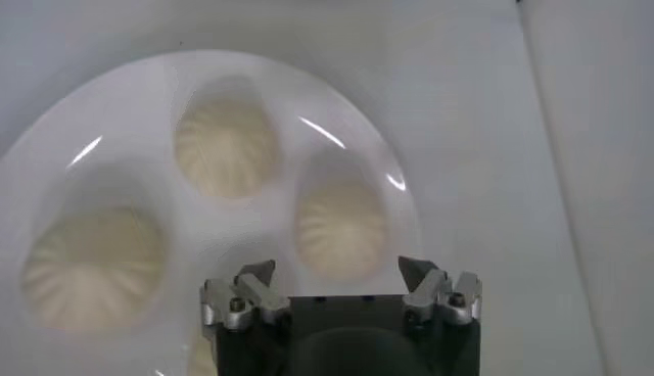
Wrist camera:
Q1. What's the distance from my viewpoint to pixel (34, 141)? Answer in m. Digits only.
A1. 0.230

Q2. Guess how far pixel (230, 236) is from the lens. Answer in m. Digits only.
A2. 0.276

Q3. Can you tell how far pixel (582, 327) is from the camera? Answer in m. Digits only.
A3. 0.354

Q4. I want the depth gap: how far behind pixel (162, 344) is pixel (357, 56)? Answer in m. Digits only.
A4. 0.095

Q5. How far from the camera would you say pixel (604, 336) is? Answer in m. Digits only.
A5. 0.354

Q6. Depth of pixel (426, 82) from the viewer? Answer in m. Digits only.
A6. 0.359

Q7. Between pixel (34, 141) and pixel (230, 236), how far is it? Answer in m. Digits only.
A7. 0.149

